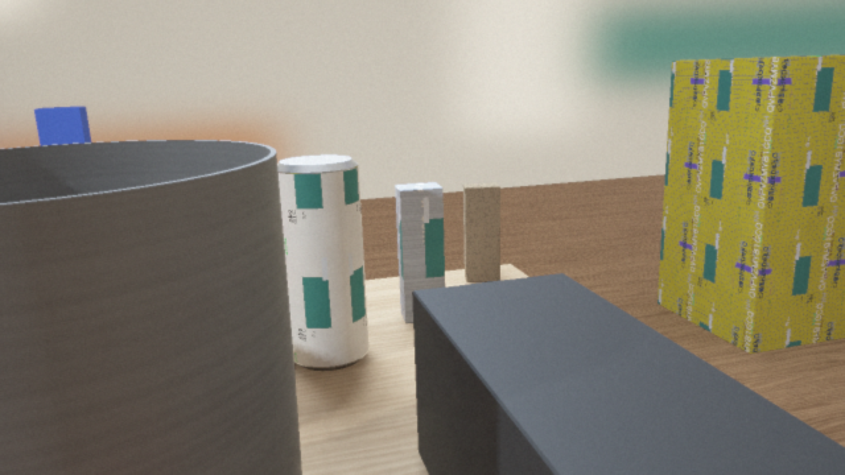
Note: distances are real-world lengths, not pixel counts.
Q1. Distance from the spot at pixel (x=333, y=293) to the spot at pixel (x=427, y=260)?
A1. 101 mm

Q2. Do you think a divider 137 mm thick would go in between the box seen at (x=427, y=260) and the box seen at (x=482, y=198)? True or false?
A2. False

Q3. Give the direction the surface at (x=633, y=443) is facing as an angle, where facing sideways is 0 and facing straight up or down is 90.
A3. 90 degrees

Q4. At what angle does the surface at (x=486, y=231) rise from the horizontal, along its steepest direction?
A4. 90 degrees

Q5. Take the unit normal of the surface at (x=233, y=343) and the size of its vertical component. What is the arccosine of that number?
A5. 90 degrees

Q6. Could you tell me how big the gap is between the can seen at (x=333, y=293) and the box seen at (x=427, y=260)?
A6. 47 mm

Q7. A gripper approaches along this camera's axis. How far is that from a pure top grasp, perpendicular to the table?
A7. 76 degrees

